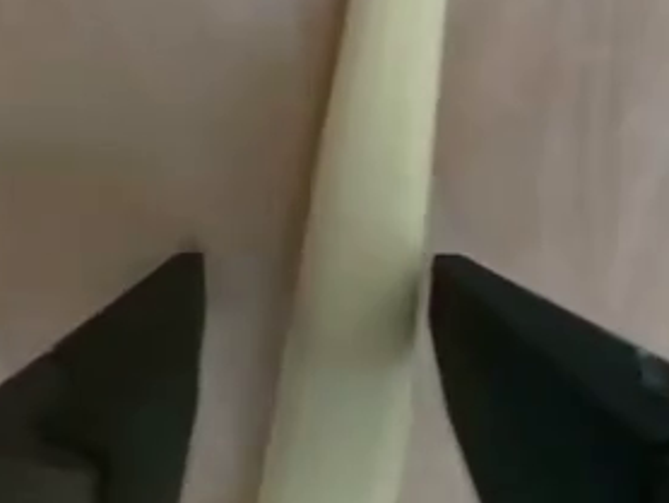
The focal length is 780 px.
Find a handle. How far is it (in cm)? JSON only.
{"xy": [342, 395], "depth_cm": 10.1}
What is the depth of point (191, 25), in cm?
9.3
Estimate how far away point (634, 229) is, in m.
0.118
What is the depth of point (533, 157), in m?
0.110
